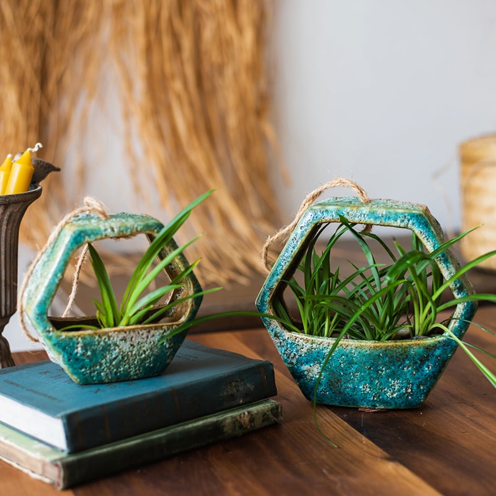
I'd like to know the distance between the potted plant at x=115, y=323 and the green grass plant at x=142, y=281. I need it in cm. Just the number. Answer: 4.3
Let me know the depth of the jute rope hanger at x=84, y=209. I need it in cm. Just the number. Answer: 87.3
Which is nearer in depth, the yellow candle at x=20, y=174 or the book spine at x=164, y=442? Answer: book spine
